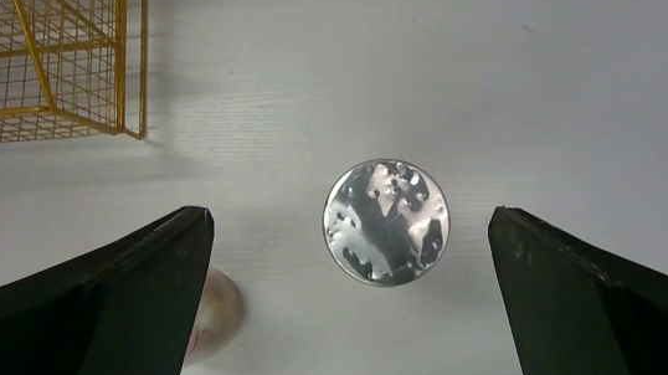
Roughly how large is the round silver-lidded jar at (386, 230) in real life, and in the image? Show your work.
Physical size ≈ 5.6 cm
Endpoints: (386, 159), (386, 286)
Size in the image = 286 - 159 = 127 px
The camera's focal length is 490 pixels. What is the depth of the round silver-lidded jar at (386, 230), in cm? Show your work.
Depth = focal length * physical size / size in the image = 490 * 5.6 / 127 = 21.6 cm
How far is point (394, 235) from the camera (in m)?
0.216
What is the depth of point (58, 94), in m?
0.389
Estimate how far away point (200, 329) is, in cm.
35.2
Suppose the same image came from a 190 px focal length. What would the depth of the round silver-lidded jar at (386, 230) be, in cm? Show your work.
Depth = focal length * physical size / size in the image = 190 * 5.6 / 127 = 8.4 cm
